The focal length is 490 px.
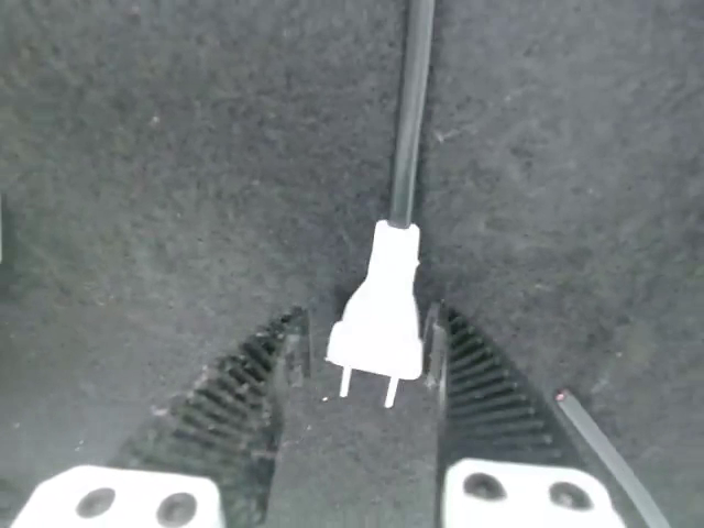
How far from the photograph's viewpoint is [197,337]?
138mm

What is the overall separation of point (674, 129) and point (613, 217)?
0.067ft

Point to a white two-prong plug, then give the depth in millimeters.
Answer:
[378,329], 116 millimeters

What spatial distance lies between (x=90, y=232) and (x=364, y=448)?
10.2 centimetres

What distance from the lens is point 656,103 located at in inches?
3.69

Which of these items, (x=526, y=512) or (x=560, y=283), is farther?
(x=560, y=283)

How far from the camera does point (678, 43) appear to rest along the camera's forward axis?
0.09 meters

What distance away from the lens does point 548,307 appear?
0.401ft

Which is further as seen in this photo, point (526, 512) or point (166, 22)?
point (166, 22)

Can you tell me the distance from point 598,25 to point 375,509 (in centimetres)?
16.3

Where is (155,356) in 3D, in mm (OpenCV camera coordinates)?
(-60, 27, 144)

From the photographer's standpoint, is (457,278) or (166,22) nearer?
(166,22)

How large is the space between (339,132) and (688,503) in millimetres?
167

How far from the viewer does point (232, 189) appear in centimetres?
11.1

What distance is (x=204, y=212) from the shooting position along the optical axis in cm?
11.5

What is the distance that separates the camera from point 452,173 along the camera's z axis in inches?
4.12

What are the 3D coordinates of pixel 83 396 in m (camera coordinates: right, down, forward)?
(-0.088, 0.042, 0.157)

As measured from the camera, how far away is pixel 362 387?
0.473 feet
